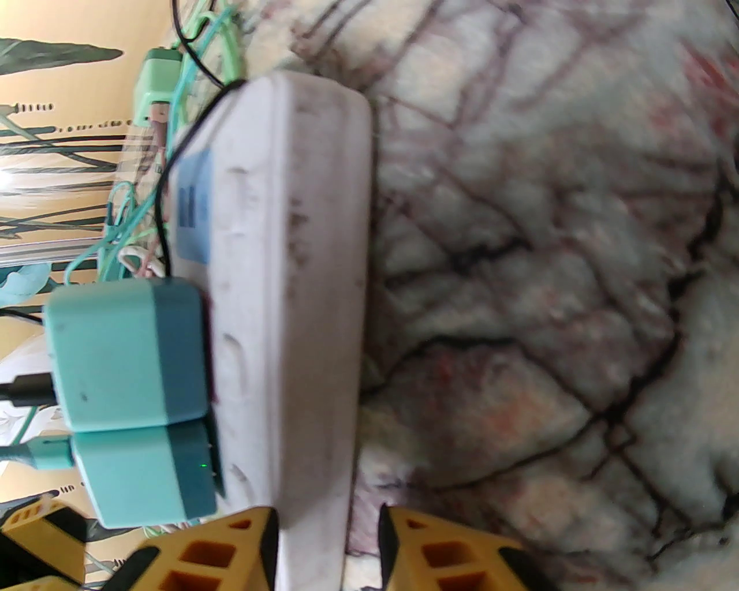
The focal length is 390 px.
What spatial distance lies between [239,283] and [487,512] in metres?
0.079

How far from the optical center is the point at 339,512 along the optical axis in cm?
10.6

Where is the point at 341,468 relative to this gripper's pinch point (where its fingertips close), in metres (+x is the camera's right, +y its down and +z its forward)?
(0.000, -0.002, 0.011)

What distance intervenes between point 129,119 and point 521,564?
0.530 meters

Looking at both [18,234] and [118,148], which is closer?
[118,148]

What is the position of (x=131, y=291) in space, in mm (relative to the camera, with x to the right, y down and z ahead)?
(-55, -2, 95)

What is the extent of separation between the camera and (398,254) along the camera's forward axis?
9.0 centimetres

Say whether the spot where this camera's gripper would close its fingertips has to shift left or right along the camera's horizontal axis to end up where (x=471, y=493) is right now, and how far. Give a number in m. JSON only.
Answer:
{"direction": "right", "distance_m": 0.030}

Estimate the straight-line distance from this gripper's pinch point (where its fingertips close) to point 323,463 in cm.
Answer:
1.0

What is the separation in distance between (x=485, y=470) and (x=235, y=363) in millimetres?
65

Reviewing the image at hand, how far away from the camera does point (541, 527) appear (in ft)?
0.206

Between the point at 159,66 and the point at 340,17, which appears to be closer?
the point at 340,17

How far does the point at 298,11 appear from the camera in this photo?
4.31 inches

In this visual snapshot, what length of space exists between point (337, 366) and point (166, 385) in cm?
4.9

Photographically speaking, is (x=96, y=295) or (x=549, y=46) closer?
(x=549, y=46)

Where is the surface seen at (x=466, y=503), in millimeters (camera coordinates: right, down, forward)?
(32, 49, 79)

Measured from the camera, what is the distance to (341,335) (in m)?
0.091

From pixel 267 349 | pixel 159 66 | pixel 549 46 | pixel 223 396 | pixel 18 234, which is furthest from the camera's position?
pixel 18 234

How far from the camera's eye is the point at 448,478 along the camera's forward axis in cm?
8.3

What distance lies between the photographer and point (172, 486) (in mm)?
104

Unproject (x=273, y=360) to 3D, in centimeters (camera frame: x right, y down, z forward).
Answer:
(-1.3, 1.3, 8.2)

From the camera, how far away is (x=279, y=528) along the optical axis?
0.092 metres

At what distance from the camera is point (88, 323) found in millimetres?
86

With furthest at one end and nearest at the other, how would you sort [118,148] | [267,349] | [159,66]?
[118,148], [159,66], [267,349]

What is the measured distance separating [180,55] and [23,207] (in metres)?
0.495

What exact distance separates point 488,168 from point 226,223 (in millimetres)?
61

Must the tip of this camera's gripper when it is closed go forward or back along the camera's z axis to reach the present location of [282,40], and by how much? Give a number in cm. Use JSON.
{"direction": "forward", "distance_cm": 2.8}
